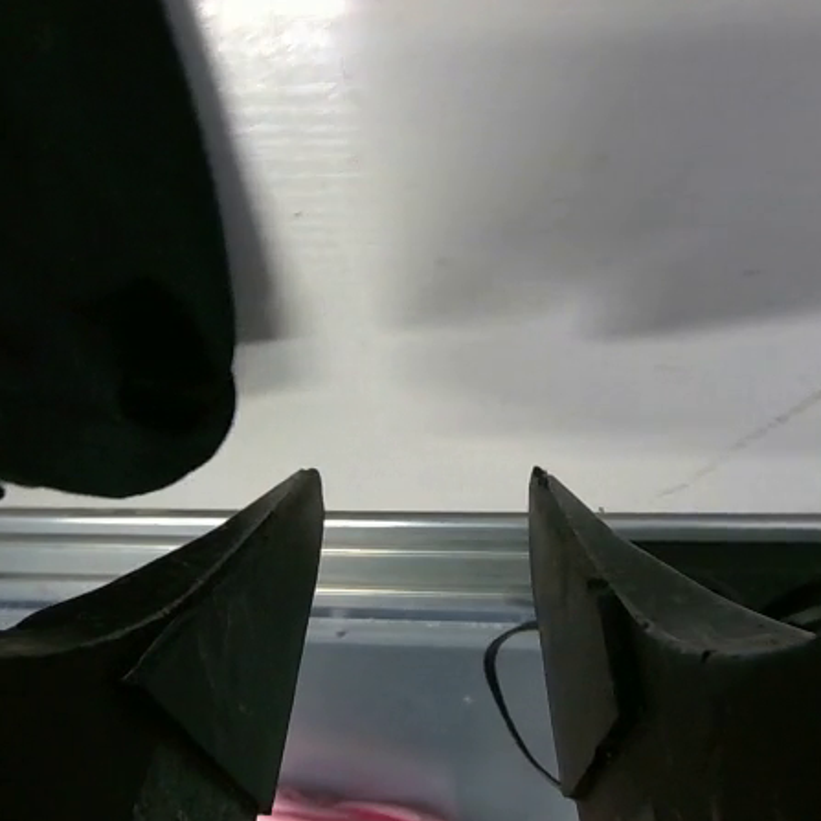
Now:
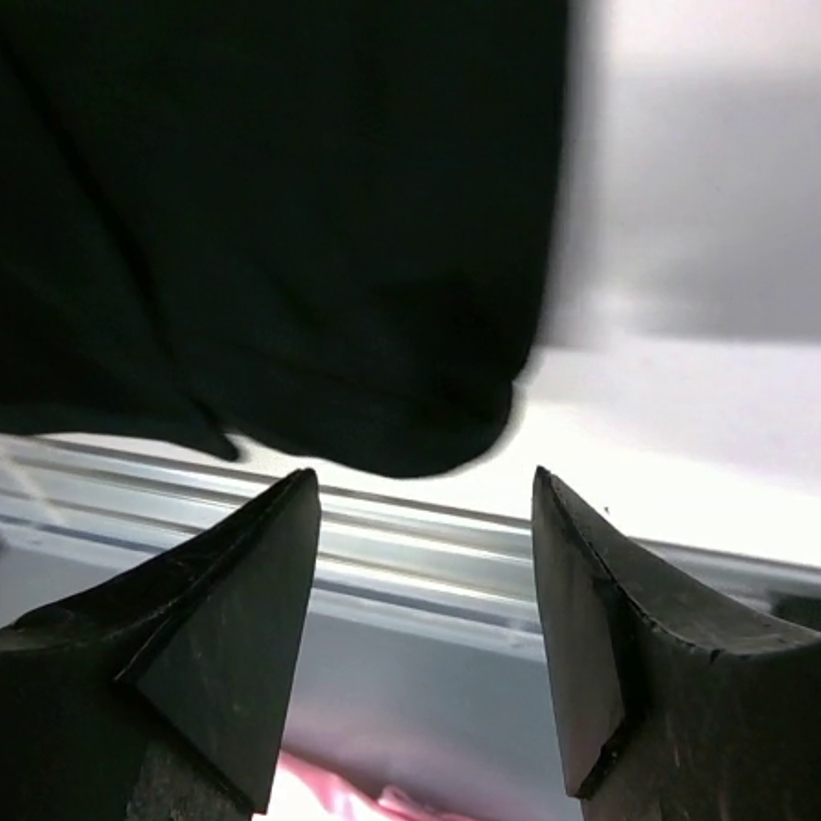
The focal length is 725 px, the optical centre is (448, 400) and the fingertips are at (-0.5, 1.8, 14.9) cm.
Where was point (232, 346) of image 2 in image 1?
out of view
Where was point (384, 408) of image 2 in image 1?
[98, 425]
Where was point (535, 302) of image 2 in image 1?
[228, 297]
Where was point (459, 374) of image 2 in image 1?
[167, 380]
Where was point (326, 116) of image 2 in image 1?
out of view
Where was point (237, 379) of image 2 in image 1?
out of view
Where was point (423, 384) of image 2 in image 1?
[131, 395]
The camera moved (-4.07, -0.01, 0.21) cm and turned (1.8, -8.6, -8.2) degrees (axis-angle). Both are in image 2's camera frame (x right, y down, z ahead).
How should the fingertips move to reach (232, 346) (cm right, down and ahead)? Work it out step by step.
Match in image 1: out of view, so can't triangulate
Estimated depth ≈ 19.9 cm
Right of the camera = (x - centre x) × depth / focal length = (232 - 448) × 19.9 / 725 = -5.9 cm
Down from the camera = (y - centre y) × depth / focal length = (346 - 400) × 19.9 / 725 = -1.5 cm
From the fingertips = (right, down, depth) - fingertips = (-5.9, -1.5, 19.9) - (-0.5, 1.8, 14.9) = (-5.4, -3.3, 5.0) cm
Between the fingers? no
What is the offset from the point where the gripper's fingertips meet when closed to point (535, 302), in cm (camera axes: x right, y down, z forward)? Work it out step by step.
Match in image 1: (228, 297)
Lens distortion: small
Corrected for the turn = (228, 297) rotated by (-1.8, 8.6, 8.2) degrees = (357, 301)
Shift in x = 357 - 535 = -178 px
Pixels from centre = 357 - 448 = -91 px
Depth = (focal length × move right - pixels from centre × move ahead) / shift = (725 × (-4.07) - (-91) × 0.21) / (-178) = (-2950.75 - (-19.11)) / (-178) = -2931.64 / (-178) = 16.5 cm
Right of the camera = (x - centre x) × depth / focal length = (535 - 448) × 16.5 / 725 = 2.0 cm
Down from the camera = (y - centre y) × depth / focal length = (302 - 400) × 16.5 / 725 = -2.2 cm
From the fingertips = (right, down, depth) - fingertips = (2.0, -2.2, 16.5) - (-0.5, 1.8, 14.9) = (2.5, -4.0, 1.6) cm
Between the fingers? no
